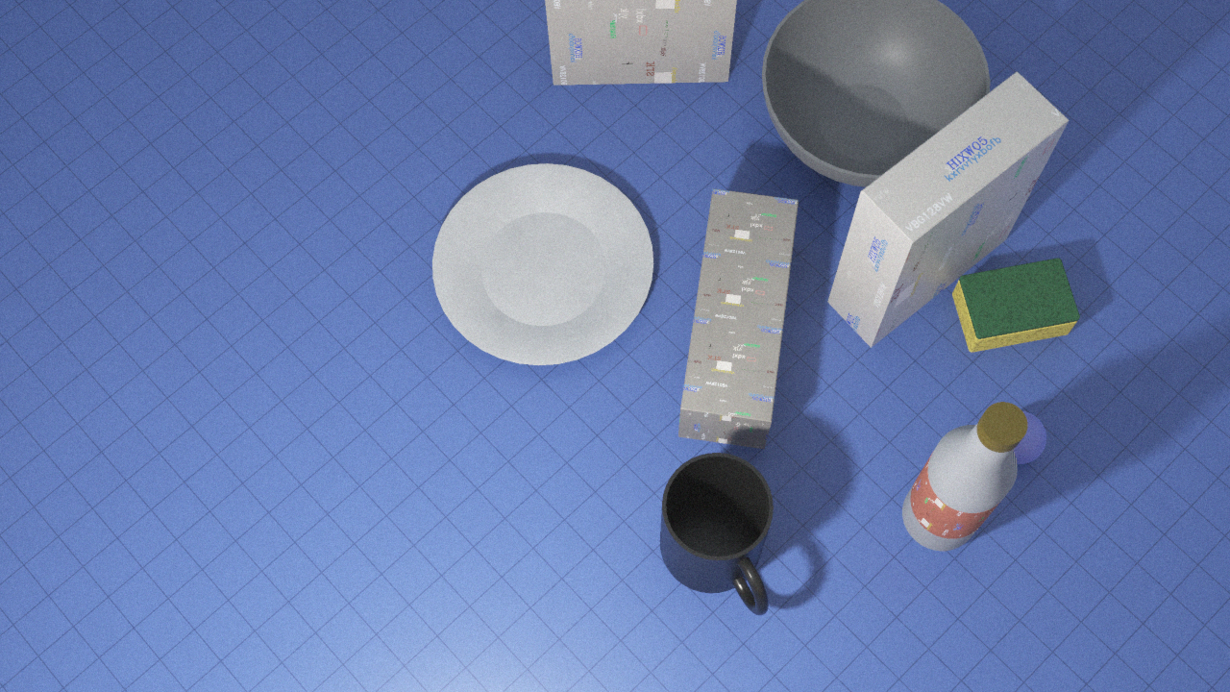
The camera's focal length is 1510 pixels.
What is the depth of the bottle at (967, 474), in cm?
105.0
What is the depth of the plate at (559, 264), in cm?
128.3
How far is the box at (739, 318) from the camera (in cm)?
120.1
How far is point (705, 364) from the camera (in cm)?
118.4
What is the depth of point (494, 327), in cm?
126.4
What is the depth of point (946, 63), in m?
1.319
